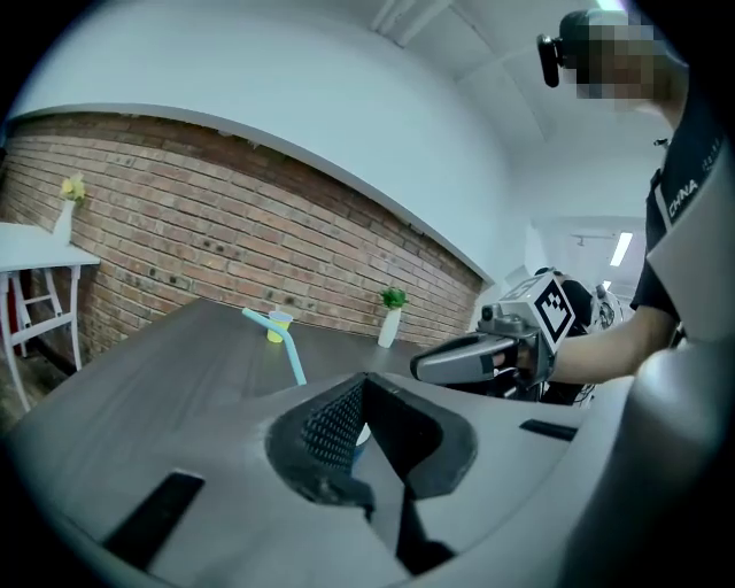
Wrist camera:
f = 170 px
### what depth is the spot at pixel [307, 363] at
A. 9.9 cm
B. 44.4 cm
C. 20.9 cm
B

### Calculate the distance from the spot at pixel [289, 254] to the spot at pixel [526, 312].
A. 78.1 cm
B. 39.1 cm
A

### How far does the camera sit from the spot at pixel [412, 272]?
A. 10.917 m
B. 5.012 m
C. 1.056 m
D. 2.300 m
C

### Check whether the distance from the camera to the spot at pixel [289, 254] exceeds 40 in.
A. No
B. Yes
A

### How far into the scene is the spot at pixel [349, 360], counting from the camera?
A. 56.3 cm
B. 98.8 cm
A

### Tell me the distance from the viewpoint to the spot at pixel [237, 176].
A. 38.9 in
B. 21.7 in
B

